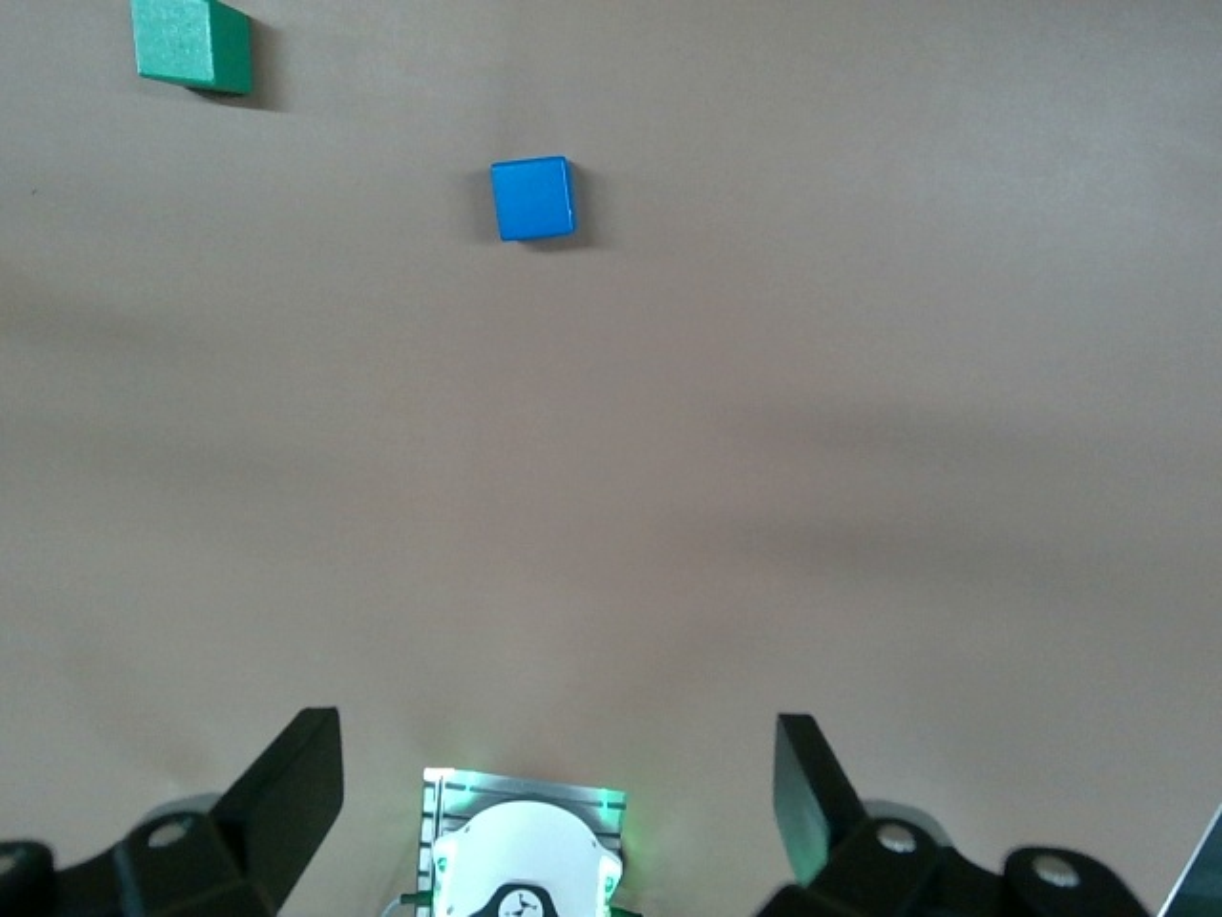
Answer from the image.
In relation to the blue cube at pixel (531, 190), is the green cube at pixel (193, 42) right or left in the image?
left
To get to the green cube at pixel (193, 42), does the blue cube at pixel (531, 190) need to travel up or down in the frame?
up
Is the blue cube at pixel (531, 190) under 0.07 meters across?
yes
